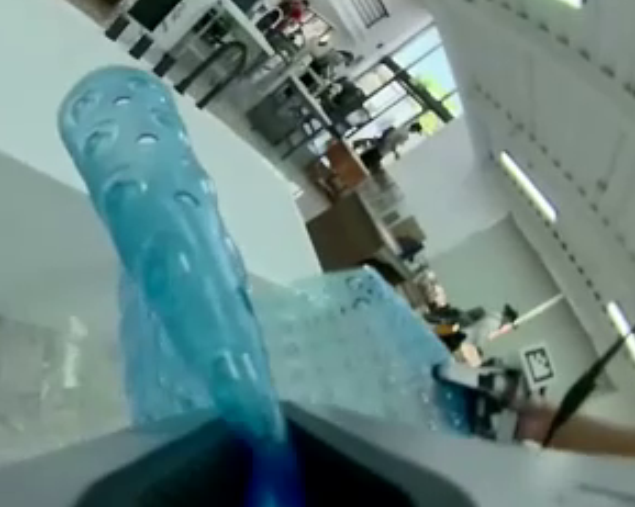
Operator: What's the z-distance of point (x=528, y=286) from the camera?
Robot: about 630.7 centimeters
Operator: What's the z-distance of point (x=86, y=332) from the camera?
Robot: about 97.7 centimeters
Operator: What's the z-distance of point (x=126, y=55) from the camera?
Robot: about 95.8 centimeters
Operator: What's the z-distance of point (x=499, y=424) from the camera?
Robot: about 51.3 centimeters
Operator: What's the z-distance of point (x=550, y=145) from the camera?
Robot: about 433.1 centimeters
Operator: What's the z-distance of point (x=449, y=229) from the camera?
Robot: about 690.3 centimeters
